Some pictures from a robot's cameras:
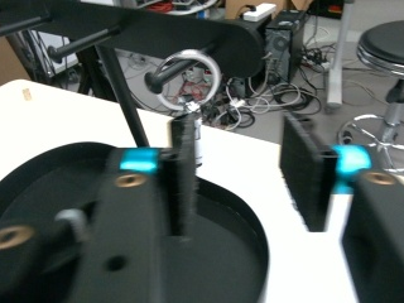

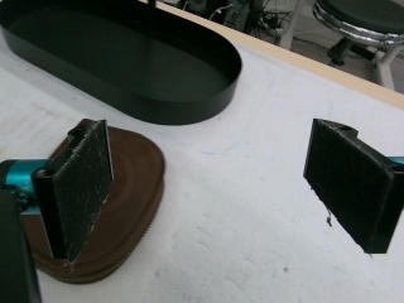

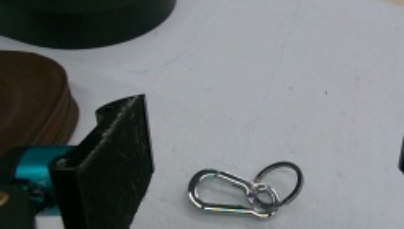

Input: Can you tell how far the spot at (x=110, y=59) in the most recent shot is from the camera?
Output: 26.7 cm
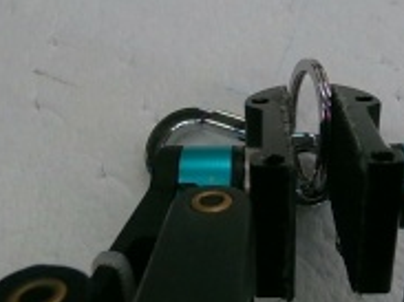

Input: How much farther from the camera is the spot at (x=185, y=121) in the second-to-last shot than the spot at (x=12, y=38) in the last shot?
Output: 7.7 cm
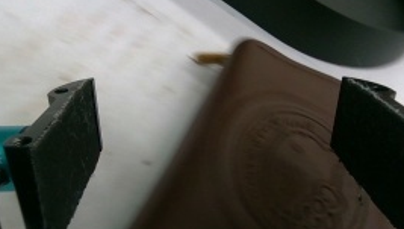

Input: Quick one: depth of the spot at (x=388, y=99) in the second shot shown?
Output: 35.3 cm
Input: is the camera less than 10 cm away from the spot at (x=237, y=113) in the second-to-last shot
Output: no
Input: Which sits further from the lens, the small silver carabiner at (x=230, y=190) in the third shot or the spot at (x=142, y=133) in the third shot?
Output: the small silver carabiner at (x=230, y=190) in the third shot
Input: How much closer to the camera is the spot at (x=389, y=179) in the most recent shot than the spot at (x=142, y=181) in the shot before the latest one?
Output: 4.0 cm
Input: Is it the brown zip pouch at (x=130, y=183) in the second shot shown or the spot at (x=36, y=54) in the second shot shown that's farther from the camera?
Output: the spot at (x=36, y=54) in the second shot shown
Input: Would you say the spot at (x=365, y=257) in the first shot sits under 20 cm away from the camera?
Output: yes
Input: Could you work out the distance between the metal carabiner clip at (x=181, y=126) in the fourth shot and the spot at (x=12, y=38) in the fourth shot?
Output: 6.1 cm
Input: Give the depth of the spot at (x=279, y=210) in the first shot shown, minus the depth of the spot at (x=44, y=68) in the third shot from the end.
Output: 4.2 cm
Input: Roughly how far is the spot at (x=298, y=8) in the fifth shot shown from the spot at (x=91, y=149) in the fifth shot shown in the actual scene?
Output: 12.1 cm
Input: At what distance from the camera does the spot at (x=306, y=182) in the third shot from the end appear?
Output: 19.5 cm
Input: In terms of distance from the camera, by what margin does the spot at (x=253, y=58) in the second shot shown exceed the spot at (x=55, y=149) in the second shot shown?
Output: 14.4 cm
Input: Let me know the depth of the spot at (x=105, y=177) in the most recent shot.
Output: 11.2 cm
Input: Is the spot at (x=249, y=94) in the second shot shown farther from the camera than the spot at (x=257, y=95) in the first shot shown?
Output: no
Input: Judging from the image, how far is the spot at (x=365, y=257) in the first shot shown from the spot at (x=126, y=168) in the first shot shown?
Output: 7.1 cm
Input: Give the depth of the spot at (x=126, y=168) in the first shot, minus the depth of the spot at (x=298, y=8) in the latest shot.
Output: -7.5 cm
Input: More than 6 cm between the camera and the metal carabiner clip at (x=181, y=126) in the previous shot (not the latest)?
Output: yes
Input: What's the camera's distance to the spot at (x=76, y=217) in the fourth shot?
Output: 12.1 cm
